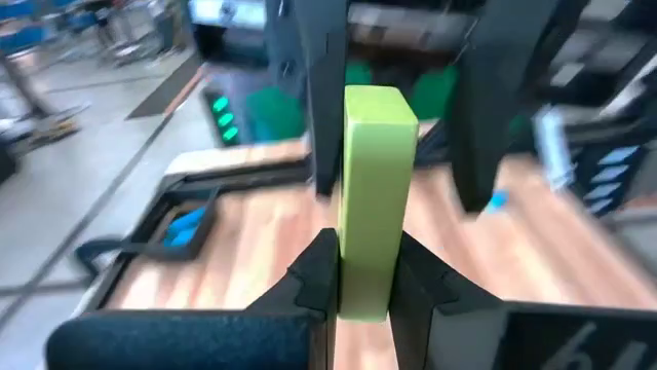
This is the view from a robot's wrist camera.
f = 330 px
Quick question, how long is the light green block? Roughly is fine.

Around 6 centimeters.

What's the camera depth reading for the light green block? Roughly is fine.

Around 7 centimeters.

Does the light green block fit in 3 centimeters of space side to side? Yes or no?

Yes.

